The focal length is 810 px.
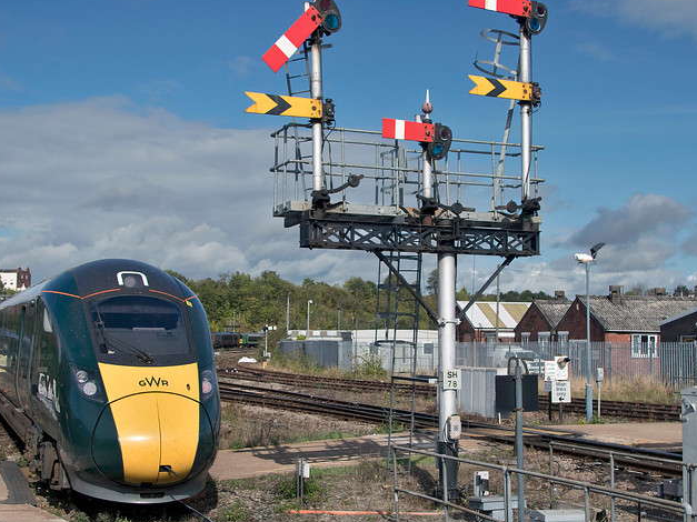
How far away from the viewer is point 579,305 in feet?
162

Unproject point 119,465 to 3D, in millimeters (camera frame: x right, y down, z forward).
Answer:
(-2775, 2487, 9697)

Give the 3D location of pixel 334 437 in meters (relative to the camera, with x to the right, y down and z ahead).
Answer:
(-0.36, 4.34, 19.92)

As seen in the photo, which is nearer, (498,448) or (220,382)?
(498,448)

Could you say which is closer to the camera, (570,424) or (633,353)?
(570,424)

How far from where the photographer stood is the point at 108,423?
9826mm

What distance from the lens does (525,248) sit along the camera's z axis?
13.3 meters

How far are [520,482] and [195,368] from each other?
4.42 m

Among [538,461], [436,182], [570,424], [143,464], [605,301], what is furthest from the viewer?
[605,301]

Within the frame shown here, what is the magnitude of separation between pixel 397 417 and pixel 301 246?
11997 millimetres

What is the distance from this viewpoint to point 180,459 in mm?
9915

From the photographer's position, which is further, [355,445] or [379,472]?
[355,445]

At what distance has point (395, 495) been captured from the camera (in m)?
11.7

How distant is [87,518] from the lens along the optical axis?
1074 cm

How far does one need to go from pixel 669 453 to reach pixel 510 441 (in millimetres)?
3359

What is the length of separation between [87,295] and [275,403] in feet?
59.9

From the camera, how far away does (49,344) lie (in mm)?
11279

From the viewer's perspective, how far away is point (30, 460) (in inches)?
523

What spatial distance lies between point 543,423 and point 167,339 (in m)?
15.8

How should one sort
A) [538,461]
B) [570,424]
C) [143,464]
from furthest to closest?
[570,424]
[538,461]
[143,464]

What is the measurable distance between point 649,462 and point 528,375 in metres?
6.62

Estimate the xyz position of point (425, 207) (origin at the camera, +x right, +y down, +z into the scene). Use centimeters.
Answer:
(116, -82, 1239)

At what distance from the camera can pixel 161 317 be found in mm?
11196
